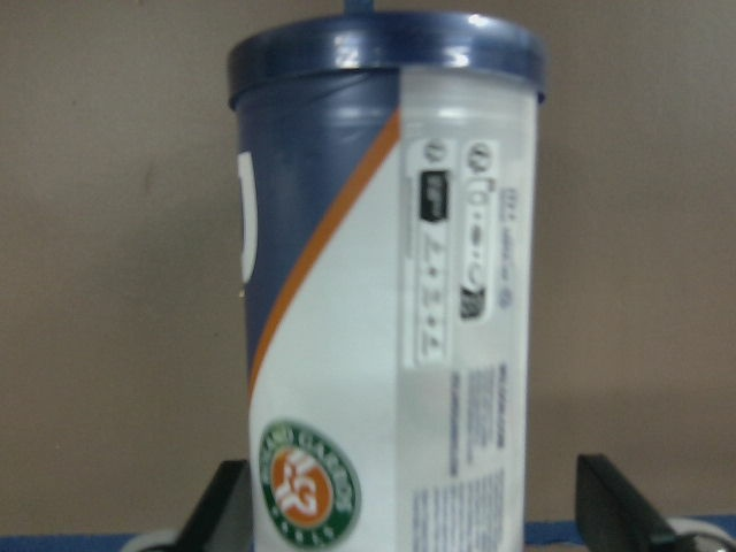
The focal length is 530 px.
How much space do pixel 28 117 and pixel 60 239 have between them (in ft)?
0.136

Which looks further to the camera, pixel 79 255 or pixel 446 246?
pixel 79 255

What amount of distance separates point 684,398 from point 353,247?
151 millimetres

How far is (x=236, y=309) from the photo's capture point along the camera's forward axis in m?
0.183

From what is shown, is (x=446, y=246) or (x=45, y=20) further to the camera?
(x=45, y=20)

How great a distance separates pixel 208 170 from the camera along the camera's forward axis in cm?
17.9

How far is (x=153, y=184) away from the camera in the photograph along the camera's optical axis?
0.587 ft

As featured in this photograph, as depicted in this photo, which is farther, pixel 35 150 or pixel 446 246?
pixel 35 150

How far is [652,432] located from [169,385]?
0.171m

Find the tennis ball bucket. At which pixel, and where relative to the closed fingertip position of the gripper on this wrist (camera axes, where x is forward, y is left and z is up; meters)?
(391, 288), offset (-0.055, 0.008, 0.056)

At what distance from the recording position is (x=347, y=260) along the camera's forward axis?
0.347ft

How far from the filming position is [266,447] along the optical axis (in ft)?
0.394

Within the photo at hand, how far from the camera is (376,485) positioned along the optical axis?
110 mm

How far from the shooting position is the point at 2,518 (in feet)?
0.613

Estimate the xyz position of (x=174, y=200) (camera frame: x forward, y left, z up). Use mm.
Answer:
(180, 66, 26)

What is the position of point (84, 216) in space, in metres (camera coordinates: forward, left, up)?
(0.179, 0.096, 0.021)

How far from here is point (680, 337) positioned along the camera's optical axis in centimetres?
18.7

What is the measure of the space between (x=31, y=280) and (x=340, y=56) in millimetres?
142
